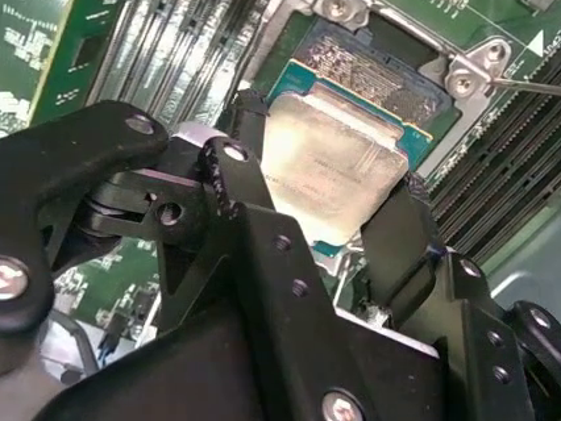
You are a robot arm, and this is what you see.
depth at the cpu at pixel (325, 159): 0.142m
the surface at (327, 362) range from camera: 0.068m
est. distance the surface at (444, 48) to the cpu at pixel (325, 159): 0.051m
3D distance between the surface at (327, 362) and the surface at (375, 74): 0.115m
